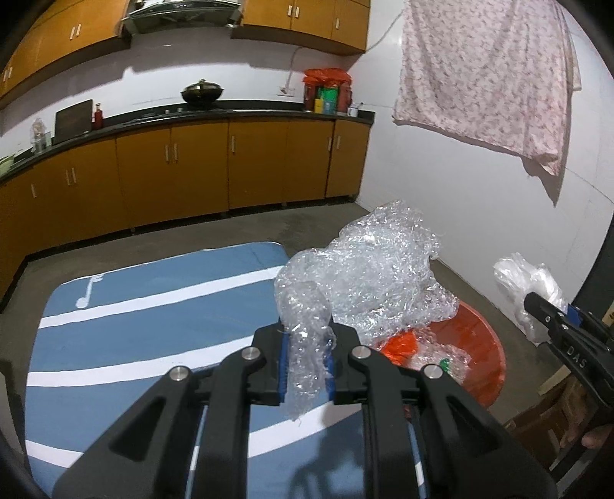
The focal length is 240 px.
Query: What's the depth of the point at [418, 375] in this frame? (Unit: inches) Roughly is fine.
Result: 3 inches
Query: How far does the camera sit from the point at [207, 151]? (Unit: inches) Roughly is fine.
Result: 52 inches
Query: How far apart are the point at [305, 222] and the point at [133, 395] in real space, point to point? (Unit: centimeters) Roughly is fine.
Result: 159 centimeters
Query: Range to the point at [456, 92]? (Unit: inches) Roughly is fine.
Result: 38 inches
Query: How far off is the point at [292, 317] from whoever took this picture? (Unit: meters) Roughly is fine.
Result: 0.10 meters
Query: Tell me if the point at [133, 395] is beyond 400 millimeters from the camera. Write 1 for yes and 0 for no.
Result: 0
